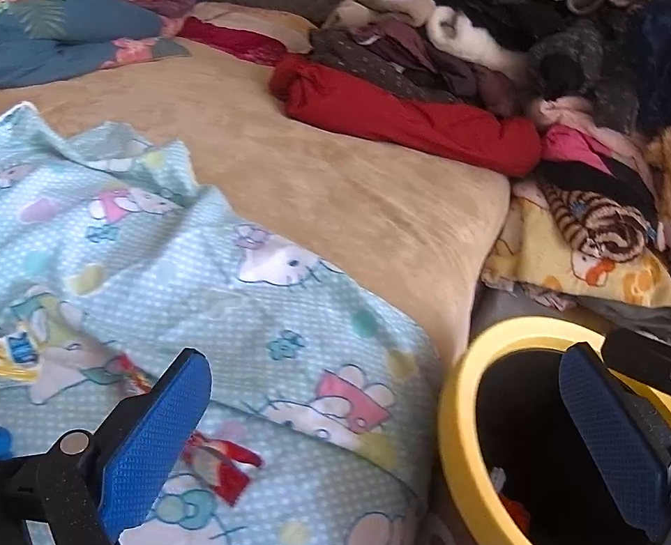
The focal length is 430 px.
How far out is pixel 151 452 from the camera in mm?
83

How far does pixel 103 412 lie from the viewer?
21.5 centimetres

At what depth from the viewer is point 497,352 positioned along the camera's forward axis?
0.312 m

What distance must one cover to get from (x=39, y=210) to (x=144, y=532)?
0.280 meters

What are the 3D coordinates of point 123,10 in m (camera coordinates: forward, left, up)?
(0.752, 0.499, 0.573)

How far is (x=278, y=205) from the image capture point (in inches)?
18.37

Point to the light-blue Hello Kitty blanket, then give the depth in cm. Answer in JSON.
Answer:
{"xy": [275, 323], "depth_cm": 29.9}

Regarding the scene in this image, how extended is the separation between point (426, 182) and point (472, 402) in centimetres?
43.5

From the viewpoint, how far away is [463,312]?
46.3cm

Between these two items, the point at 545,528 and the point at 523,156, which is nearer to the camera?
the point at 545,528

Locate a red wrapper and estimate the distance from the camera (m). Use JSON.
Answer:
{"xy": [219, 463], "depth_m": 0.194}

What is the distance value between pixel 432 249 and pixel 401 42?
515 mm

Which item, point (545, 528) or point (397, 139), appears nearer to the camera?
point (545, 528)

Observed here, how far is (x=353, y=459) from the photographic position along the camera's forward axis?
0.779 feet

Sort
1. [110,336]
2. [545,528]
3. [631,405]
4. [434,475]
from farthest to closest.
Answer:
1. [545,528]
2. [434,475]
3. [110,336]
4. [631,405]

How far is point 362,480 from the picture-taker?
23.1cm

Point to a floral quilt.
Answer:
(17, 23)

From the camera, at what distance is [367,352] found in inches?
12.02

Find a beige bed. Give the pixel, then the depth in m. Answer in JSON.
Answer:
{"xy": [310, 164], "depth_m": 0.586}

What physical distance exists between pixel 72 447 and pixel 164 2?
1.243 meters

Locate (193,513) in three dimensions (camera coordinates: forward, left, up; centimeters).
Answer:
(18.4, 7.4, -12.2)
